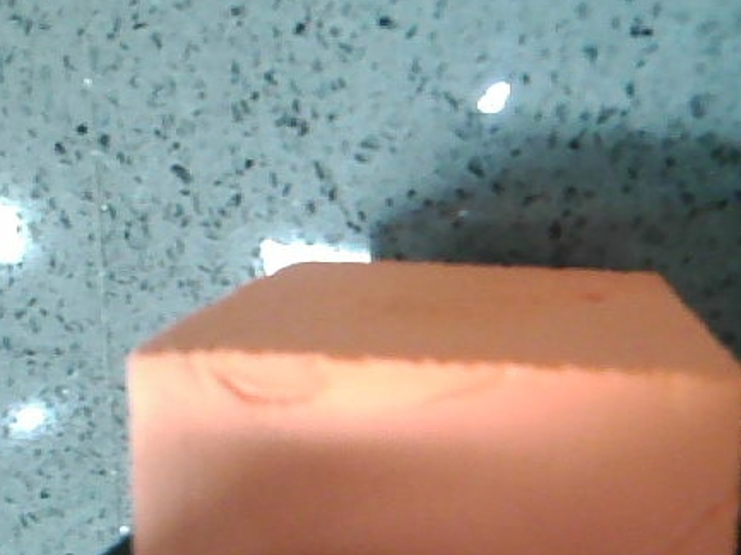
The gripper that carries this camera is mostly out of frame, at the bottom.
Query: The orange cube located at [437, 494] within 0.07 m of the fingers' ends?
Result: yep
